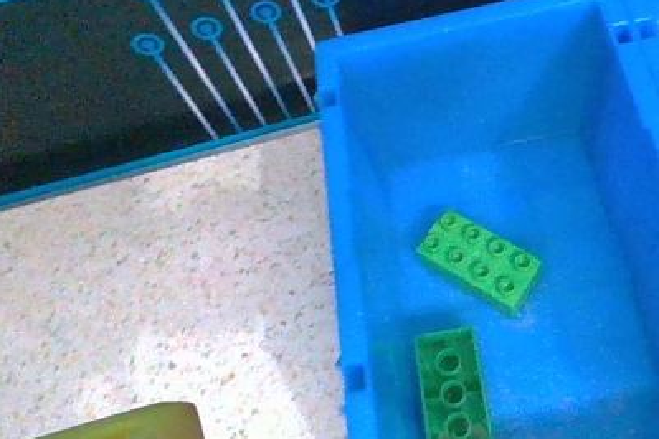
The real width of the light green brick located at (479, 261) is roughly 34 millimeters.
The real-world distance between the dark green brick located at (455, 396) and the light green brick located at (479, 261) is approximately 73 millimeters.
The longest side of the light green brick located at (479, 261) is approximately 67 millimeters.
